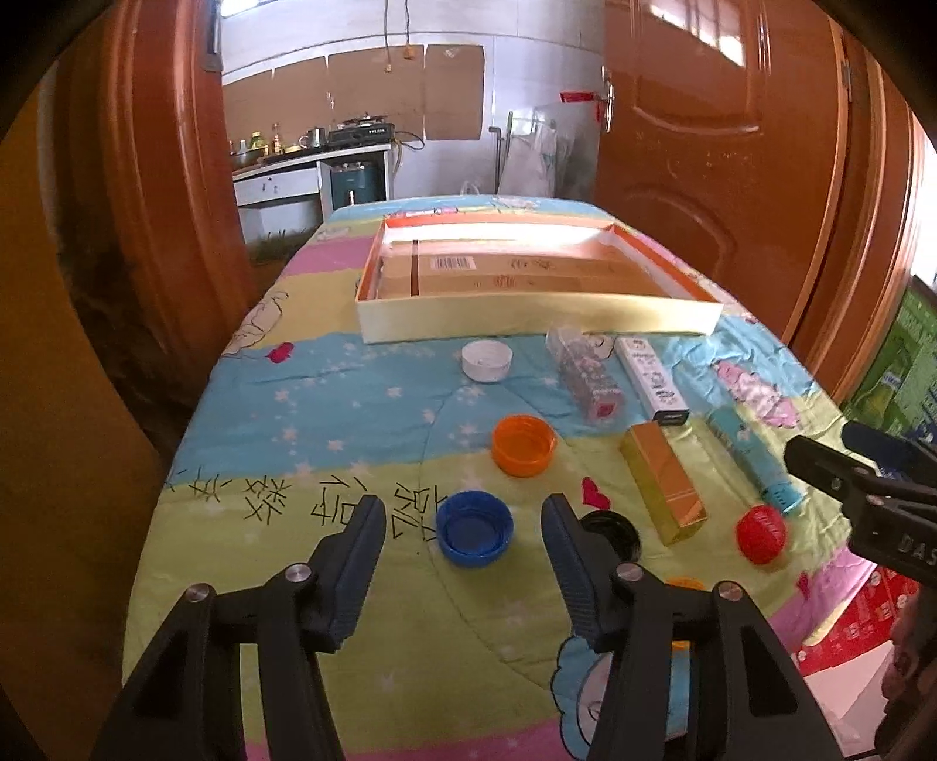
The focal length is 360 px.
What's the actual width across the blue bottle cap at (475, 528)? No need to be exact. Don't use digits.
thirty-one millimetres
Roughly how far is the kitchen counter at (305, 158) from the blue bottle cap at (475, 528) in the actual scene? No need to be exact. Don't use digits.
one thousand seven hundred eighty-one millimetres
How far does the camera sit from the orange cap at (523, 445)? No need to be exact. Don't use digits.
one hundred seventy-two millimetres
From the camera's point of view, which is nearer: the open shallow box at (539, 319) or the blue bottle cap at (475, 528)?
the blue bottle cap
